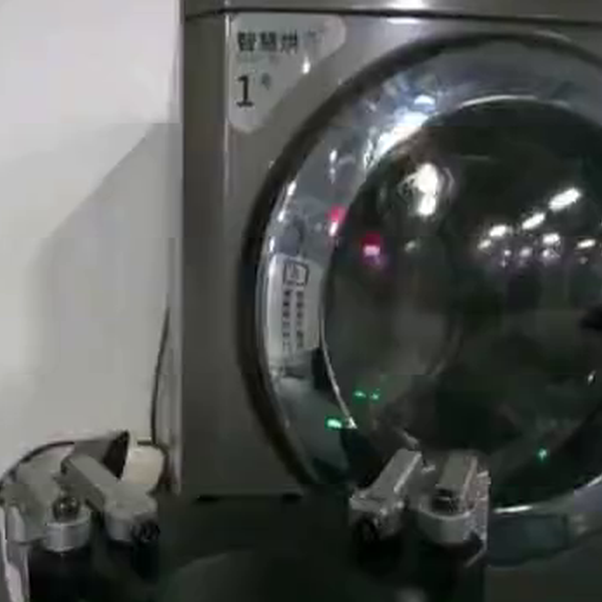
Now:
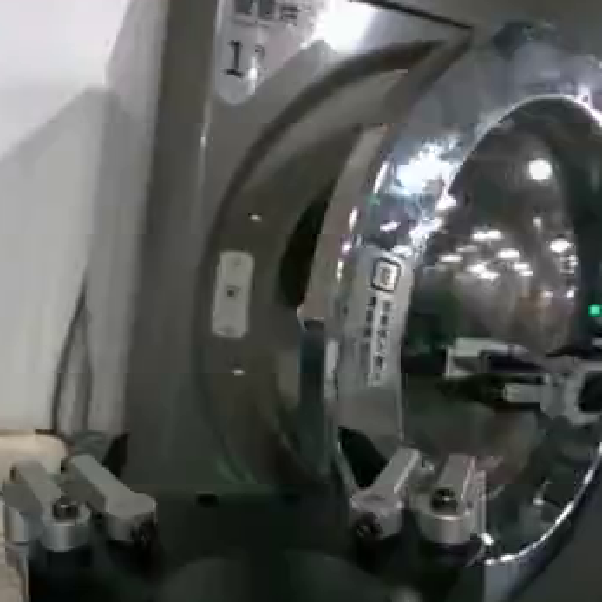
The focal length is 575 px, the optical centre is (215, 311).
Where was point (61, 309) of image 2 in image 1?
[148, 330]
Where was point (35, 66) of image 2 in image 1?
[103, 116]
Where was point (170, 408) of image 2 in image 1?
[223, 411]
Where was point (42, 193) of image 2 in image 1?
[121, 227]
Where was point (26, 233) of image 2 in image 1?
[111, 265]
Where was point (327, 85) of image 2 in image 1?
[337, 99]
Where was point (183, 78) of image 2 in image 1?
[200, 118]
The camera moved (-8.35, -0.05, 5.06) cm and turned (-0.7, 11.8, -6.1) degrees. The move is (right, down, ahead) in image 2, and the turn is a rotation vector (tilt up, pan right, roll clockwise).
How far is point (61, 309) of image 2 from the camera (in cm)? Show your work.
Same point in image 1: (148, 330)
Lens distortion: small
With the camera's turn undone = (148, 330) rotated by (0.7, -11.8, 6.1) degrees = (22, 310)
Shift in x = 22 - 61 = -39 px
Pixels from centre = 22 - 215 = -193 px
Depth = (focal length * move right - pixels from centre * move ahead) / shift = (575 * (-8.35) - (-193) * 5.06) / (-39) = (-4801.25 - (-976.58)) / (-39) = -3824.67 / (-39) = 98.1 cm
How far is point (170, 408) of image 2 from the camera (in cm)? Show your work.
Same point in image 1: (223, 411)
Lens distortion: small
With the camera's turn undone = (223, 411) rotated by (0.7, -11.8, 6.1) degrees = (93, 400)
Shift in x = 93 - 170 = -77 px
Pixels from centre = 93 - 215 = -122 px
Depth = (focal length * move right - pixels from centre * move ahead) / shift = (575 * (-8.35) - (-122) * 5.06) / (-77) = (-4801.25 - (-617.32)) / (-77) = -4183.93 / (-77) = 54.3 cm
